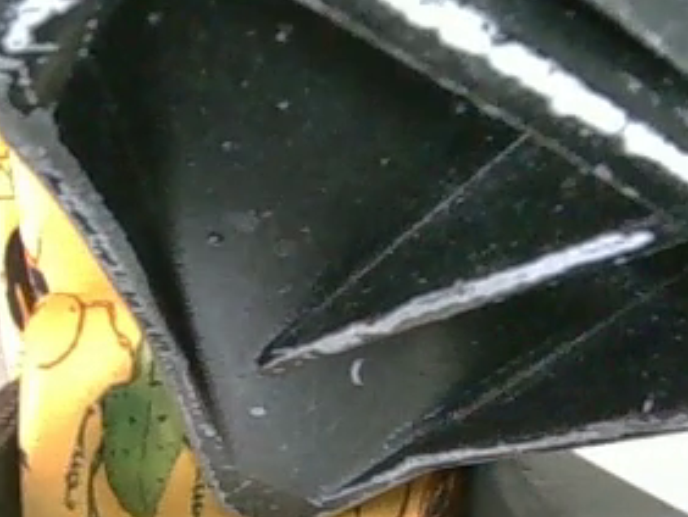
Please estimate how far the surface at (10, 201) lies from the surface at (172, 193).
[a] 5.7in [b] 2.5in [c] 3.8in [d] 8.5in
Answer:
b
How do the surface at (86, 367) and the surface at (172, 193) compare, which is closer to the camera?
[a] the surface at (172, 193) [b] the surface at (86, 367)
Answer:
a
How far does the surface at (10, 201) lie from the point of view of this shot?
[a] 10.3in [b] 20.6in [c] 2.6in [d] 5.1in
Answer:
d
Can you see whether the surface at (254, 20) or the surface at (276, 352) is farther from the camera?
[a] the surface at (276, 352) [b] the surface at (254, 20)
Answer:
a
I want to know how far the surface at (401, 508) is from the surface at (276, 352).
[a] 2.6in [b] 1.6in
Answer:
b
distance from camera to the surface at (452, 506)?
[a] 1.7in [b] 4.8in [c] 2.9in
Answer:
b
Please report the distance between the lens and the surface at (401, 508).
[a] 4.8in [b] 7.9in
Answer:
a
